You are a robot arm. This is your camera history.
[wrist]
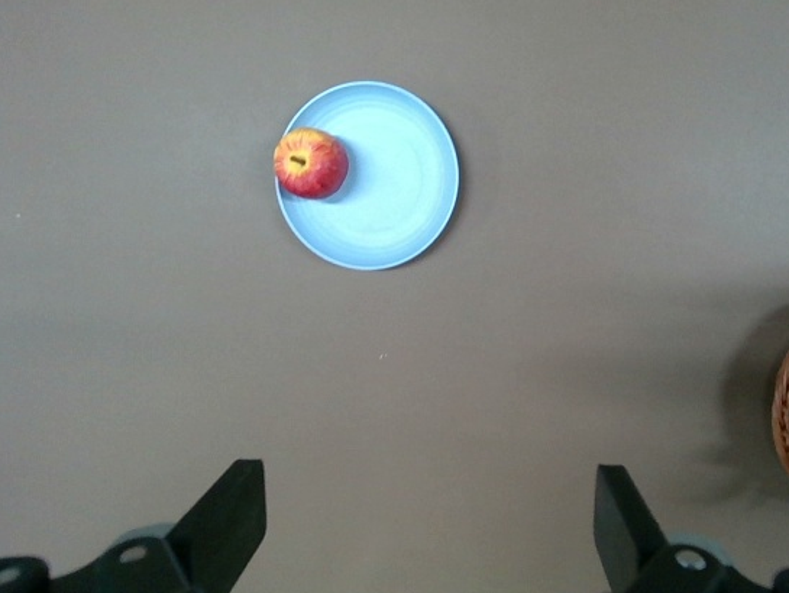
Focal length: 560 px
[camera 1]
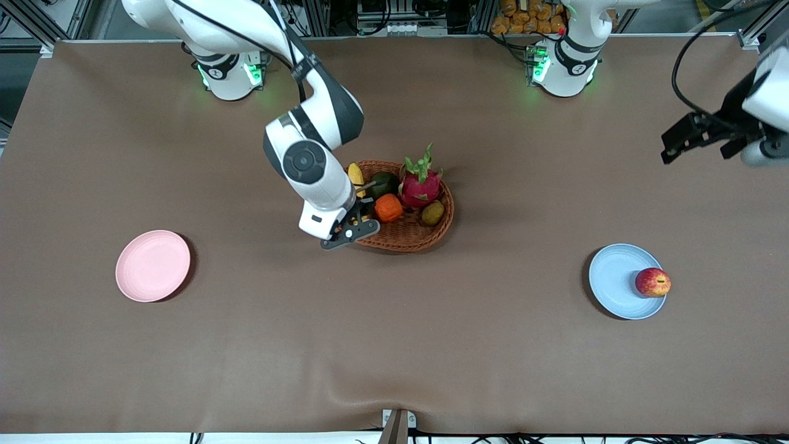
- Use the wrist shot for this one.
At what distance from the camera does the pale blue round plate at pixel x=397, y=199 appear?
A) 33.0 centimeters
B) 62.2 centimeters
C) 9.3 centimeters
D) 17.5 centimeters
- B
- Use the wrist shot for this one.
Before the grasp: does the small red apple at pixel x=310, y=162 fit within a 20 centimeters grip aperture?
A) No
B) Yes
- B
